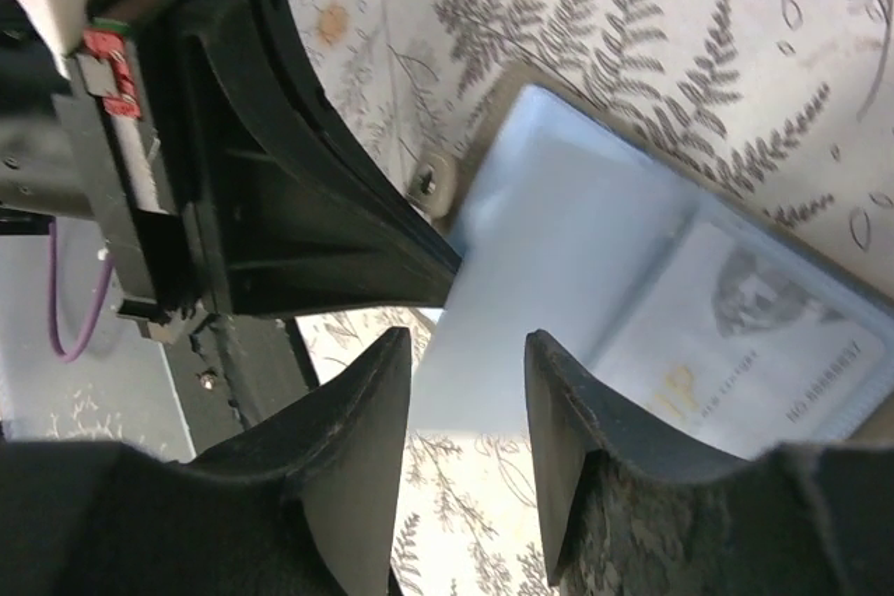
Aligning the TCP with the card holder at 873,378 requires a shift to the right.
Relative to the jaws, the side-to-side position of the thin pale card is 7.3 cm to the right.
